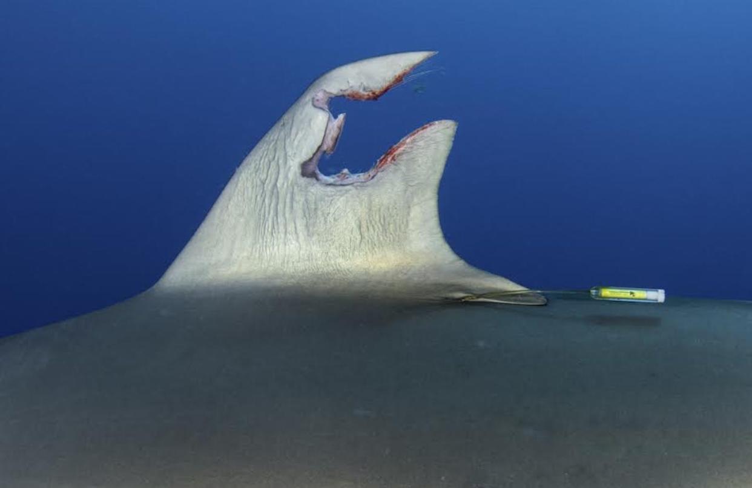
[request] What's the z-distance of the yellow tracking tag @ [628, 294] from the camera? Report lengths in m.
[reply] 1.57 m
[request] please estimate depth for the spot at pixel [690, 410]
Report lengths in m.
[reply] 1.29 m
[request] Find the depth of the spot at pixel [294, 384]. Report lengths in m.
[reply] 1.34 m
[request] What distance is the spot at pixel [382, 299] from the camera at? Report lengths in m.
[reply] 1.53 m
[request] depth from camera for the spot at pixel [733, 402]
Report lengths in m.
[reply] 1.30 m
